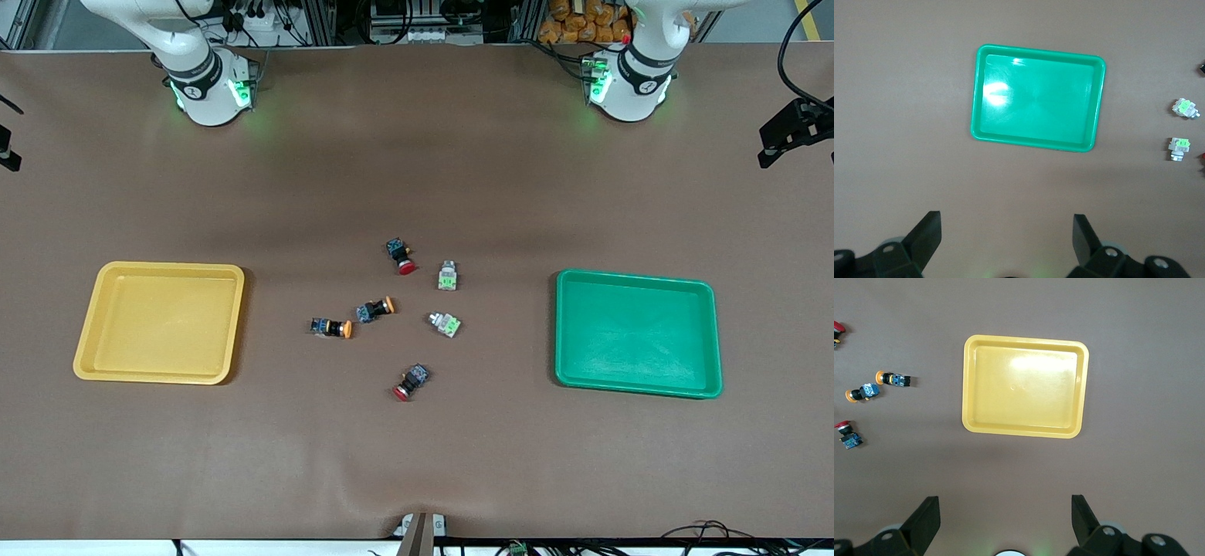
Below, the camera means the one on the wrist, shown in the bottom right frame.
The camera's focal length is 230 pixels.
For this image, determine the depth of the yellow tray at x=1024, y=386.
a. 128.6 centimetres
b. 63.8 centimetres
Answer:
b. 63.8 centimetres
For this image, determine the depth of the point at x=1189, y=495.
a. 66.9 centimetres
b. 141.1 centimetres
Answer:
a. 66.9 centimetres
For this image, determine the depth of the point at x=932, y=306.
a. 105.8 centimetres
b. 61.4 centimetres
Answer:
b. 61.4 centimetres
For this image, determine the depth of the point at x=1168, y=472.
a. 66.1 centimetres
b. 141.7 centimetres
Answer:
a. 66.1 centimetres
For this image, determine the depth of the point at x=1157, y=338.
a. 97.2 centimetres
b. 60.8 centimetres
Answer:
b. 60.8 centimetres
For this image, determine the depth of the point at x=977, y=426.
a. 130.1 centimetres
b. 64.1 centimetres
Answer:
b. 64.1 centimetres
